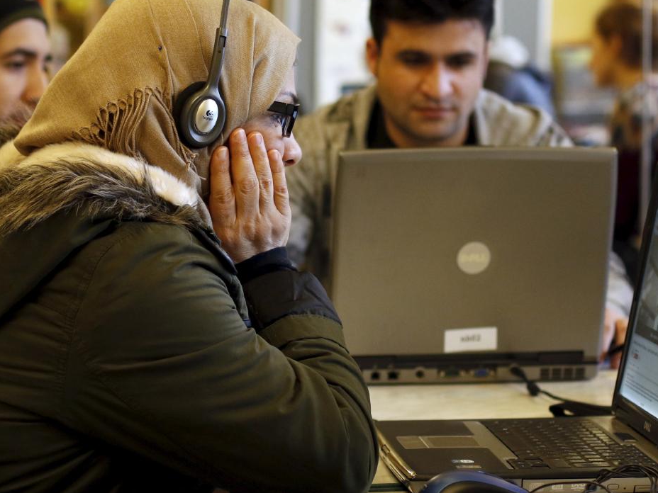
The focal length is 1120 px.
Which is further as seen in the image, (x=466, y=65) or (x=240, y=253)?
(x=466, y=65)

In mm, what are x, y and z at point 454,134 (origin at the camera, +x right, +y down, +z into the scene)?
(263, -236, 2374)

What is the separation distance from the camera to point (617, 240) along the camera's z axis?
3253 millimetres

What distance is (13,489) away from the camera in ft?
3.79

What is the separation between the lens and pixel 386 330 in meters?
1.71

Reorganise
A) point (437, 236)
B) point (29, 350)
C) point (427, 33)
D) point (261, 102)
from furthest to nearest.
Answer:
point (427, 33) → point (437, 236) → point (261, 102) → point (29, 350)

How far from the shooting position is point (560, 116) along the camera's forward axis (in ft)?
20.3

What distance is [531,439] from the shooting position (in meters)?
1.40

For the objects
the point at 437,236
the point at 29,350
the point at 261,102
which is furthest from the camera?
the point at 437,236

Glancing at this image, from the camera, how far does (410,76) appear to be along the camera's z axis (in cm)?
229

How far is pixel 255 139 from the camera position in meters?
1.35

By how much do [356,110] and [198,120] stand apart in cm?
121

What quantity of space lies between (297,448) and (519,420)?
0.45 metres

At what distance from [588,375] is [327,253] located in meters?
0.68

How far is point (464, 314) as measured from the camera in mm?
1721

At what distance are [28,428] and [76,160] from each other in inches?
11.2

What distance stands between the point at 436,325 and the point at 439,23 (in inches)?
30.7

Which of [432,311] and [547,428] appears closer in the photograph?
[547,428]

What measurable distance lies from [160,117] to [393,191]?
1.68 feet

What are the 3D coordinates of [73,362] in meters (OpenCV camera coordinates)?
(-0.26, 0.12, 1.12)

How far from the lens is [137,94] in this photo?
122 centimetres

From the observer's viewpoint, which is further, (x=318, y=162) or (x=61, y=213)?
(x=318, y=162)

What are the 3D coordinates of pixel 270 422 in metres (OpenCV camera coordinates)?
(-0.06, 0.18, 1.12)
